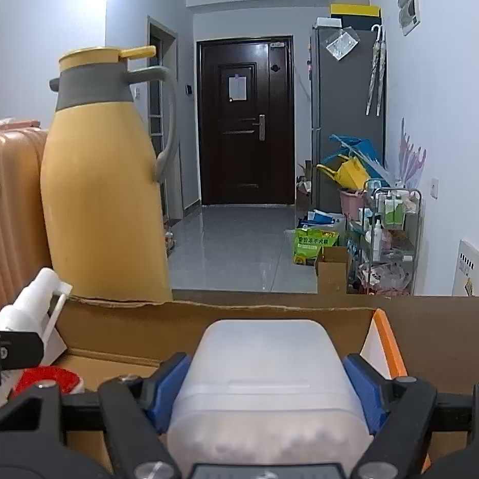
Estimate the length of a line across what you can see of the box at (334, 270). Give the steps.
Actual size ≈ 17.3 cm
Endpoints: (316, 270), (348, 270)
Size in pixels = 348 - 316 = 32 px
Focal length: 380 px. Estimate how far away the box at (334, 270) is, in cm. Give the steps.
Distance from the camera = focal length · actual size / size in pixels = 380 · 17.3 / 32 = 205.4 cm
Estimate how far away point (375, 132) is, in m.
2.640
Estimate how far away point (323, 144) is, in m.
2.714
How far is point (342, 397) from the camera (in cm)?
9.5
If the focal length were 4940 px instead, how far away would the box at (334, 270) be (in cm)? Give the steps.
Distance from the camera = focal length · actual size / size in pixels = 4940 · 17.3 / 32 = 2670.7 cm
